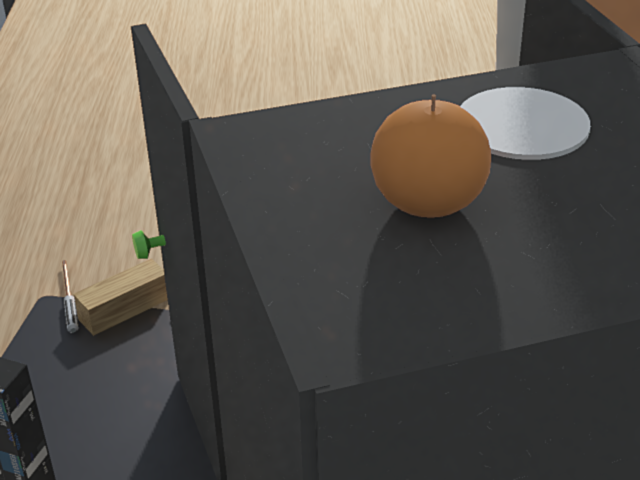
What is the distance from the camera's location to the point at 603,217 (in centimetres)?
67.0

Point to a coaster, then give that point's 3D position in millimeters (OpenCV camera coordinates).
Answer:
(529, 122), at (149, -83, 757)

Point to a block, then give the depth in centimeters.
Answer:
[121,296], 121.0 centimeters

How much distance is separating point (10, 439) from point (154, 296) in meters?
0.353

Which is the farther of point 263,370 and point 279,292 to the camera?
point 263,370

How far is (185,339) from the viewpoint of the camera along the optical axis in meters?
1.024

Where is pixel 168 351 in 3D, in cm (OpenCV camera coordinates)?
(-16.9, 12.4, 118.7)

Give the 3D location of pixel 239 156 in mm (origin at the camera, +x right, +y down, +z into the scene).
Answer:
(-55, -58, 735)

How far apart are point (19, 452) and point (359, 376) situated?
473 mm

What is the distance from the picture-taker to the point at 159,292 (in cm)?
124.4

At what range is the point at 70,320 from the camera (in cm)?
121.3

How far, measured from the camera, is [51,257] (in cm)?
133.2

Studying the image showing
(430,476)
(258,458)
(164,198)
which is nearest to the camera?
(430,476)

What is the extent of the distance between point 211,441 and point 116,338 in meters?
0.245

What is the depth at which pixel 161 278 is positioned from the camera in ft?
4.054

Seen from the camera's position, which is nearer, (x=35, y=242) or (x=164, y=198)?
(x=164, y=198)

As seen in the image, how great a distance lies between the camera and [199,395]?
40.14 inches

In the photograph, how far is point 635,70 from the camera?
2.702ft

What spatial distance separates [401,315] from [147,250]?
443mm
